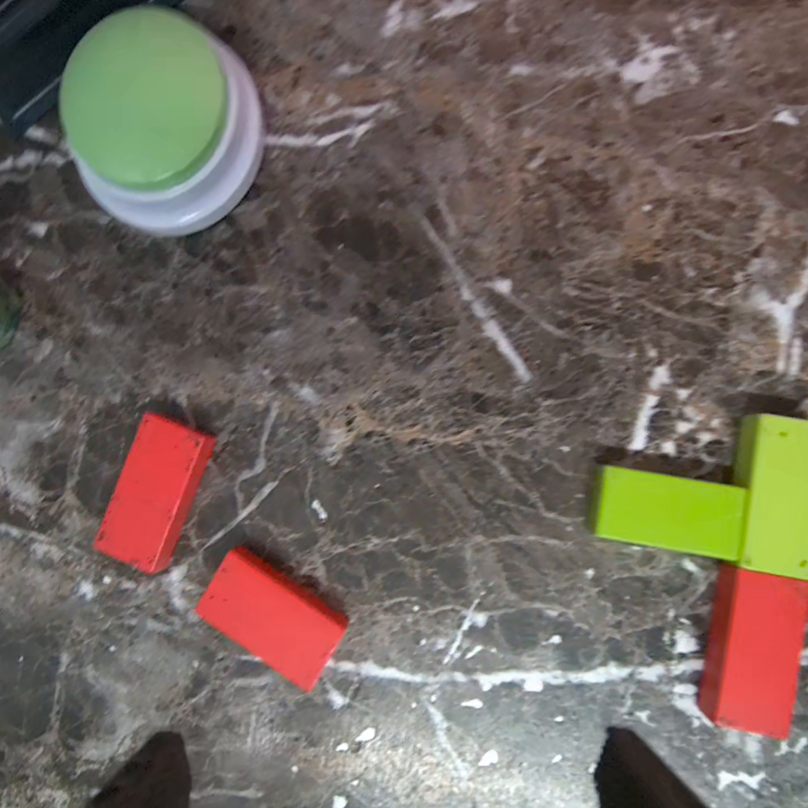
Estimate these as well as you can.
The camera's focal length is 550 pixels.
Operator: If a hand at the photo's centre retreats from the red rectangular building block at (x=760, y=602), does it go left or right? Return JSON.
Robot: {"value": "left"}
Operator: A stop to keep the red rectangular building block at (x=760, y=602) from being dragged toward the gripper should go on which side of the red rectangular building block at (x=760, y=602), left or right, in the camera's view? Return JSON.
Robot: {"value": "left"}
